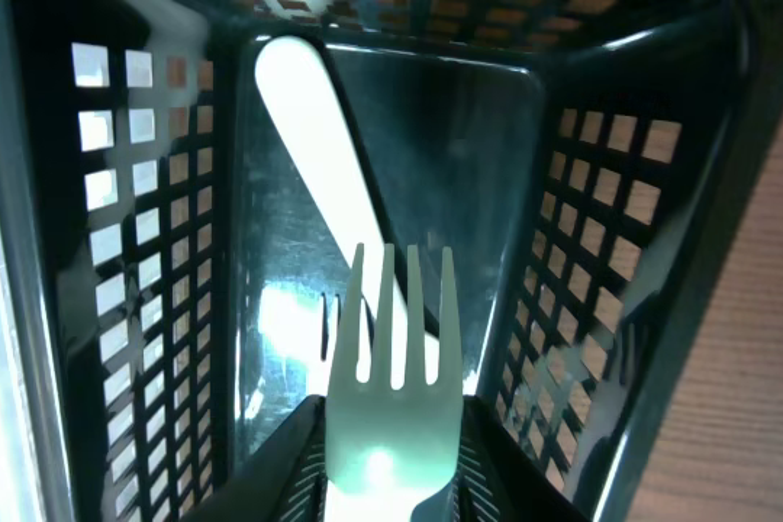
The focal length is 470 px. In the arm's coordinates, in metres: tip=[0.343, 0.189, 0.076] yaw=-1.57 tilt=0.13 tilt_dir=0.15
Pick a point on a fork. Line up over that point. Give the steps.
Fork: at (390, 427)
Where the gripper would land: (387, 431)
Gap right in the image ~ 0.000 m
Gap up in the image ~ 0.006 m
Image right, in the arm's axes = (cos(yaw), sin(yaw)) = (cos(-1.57), sin(-1.57)) = (0.001, -1.000)
Image up, in the arm's axes = (-sin(yaw), cos(yaw)) = (1.000, 0.001)
Move = gap right * image right + gap up * image up = 0.000 * (0.001, -1.000) + 0.006 * (1.000, 0.001) = (0.006, 0.000) m
Goal = tip + move = (0.343, 0.189) + (0.006, 0.000) = (0.349, 0.189) m
Length of the move = sqrt(0.006**2 + 0.000**2) = 0.006 m
Lined up already (within 0.02 m)? 0.006 < 0.02, so yes
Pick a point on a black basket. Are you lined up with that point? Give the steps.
Black basket: at (569, 121)
Where the gripper would land: (387, 431)
Gap right in the image ~ 0.051 m
Gap up in the image ~ 0.060 m
Image right, in the arm's axes = (cos(yaw), sin(yaw)) = (cos(-1.57), sin(-1.57)) = (0.001, -1.000)
Image up, in the arm's axes = (-sin(yaw), cos(yaw)) = (1.000, 0.001)
Move = gap right * image right + gap up * image up = 0.051 * (0.001, -1.000) + 0.060 * (1.000, 0.001) = (0.060, -0.051) m
Goal = tip + move = (0.343, 0.189) + (0.060, -0.051) = (0.403, 0.138) m
Length of the move = sqrt(0.060**2 + (-0.051)**2) = 0.079 m
Lined up (within 0.02 m)? 0.079 >= 0.02, so no
